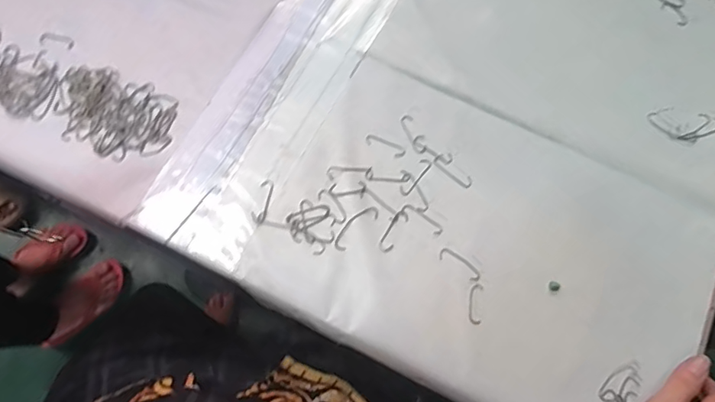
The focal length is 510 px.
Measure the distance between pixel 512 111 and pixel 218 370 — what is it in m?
0.394

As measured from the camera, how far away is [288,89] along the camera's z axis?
507 mm

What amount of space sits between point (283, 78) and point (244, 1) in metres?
0.104

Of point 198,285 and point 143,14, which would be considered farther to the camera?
point 198,285

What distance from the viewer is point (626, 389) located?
43.1 cm

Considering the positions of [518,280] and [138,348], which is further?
[138,348]

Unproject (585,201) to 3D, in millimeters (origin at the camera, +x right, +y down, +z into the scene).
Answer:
(212, 0, 473)

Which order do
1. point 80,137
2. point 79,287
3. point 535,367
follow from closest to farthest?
point 535,367 < point 80,137 < point 79,287

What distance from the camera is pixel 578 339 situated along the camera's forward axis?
1.448 feet

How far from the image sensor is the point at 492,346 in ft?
1.437

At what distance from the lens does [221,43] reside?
1.712 ft

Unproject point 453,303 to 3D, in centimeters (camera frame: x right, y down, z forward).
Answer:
(8.5, 9.0, 44.9)

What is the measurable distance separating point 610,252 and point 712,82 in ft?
0.746

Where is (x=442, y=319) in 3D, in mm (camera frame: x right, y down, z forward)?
(75, 104, 444)

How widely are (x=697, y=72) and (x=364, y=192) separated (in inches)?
14.74

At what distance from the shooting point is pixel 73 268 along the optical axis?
127.5 centimetres

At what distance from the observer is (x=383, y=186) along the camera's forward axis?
18.93 inches

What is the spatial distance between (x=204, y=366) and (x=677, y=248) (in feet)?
1.517

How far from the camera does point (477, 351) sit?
0.437 metres

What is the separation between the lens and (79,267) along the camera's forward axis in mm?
1279

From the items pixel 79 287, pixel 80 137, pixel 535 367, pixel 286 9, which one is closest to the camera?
pixel 535 367

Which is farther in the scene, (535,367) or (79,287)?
(79,287)

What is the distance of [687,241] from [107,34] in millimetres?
596
